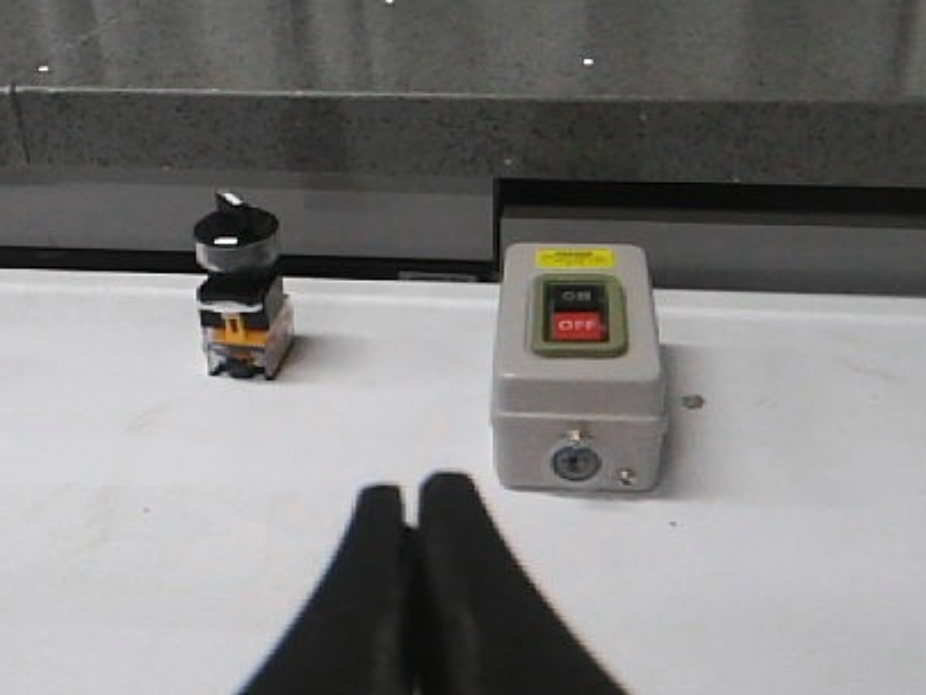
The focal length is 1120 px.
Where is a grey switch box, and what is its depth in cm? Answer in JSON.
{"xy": [578, 420], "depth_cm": 37.8}
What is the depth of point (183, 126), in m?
0.514
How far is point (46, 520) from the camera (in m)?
0.395
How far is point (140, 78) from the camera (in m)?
0.525
